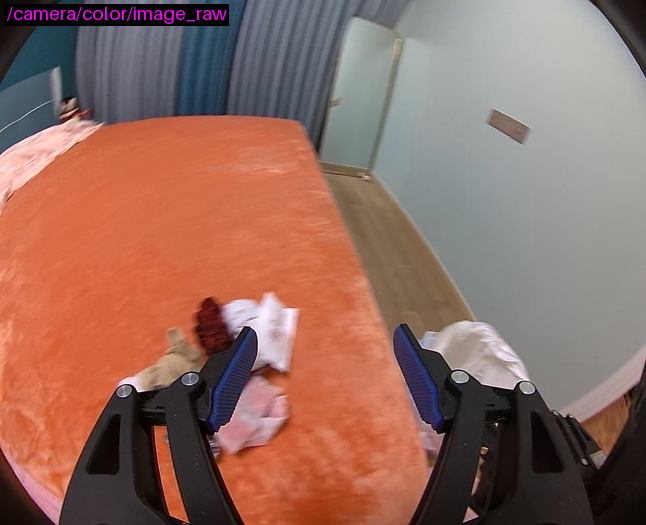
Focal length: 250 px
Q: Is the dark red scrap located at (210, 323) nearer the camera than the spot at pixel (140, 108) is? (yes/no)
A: Yes.
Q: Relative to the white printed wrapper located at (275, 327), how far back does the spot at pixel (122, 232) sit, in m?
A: 0.092 meters.
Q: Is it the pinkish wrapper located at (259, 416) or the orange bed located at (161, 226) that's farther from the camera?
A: The orange bed.
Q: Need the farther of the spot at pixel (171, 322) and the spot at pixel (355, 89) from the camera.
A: The spot at pixel (355, 89).
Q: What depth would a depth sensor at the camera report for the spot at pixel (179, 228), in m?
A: 0.468 meters.
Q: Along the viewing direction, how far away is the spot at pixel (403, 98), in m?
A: 1.555 meters.
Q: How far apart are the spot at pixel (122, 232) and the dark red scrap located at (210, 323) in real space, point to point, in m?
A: 0.355 meters.
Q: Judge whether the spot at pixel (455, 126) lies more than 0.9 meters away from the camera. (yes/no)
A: Yes.
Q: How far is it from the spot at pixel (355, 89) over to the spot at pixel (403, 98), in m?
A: 0.410 meters.
